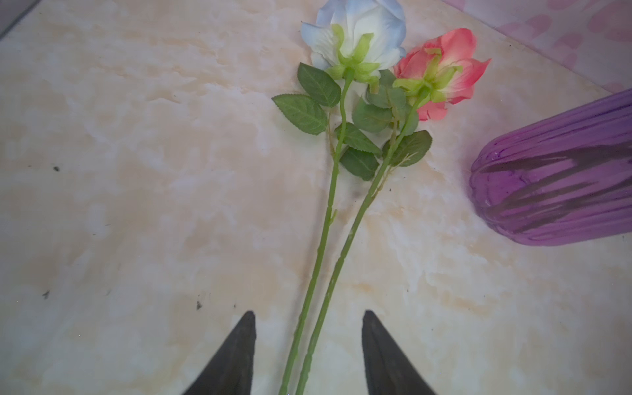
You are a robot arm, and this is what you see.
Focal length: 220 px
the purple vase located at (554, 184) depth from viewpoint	165 millimeters
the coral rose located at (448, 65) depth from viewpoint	212 millimeters
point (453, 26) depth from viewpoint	292 millimeters
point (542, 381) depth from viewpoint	196 millimeters
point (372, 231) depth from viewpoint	200 millimeters
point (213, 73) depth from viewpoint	210 millimeters
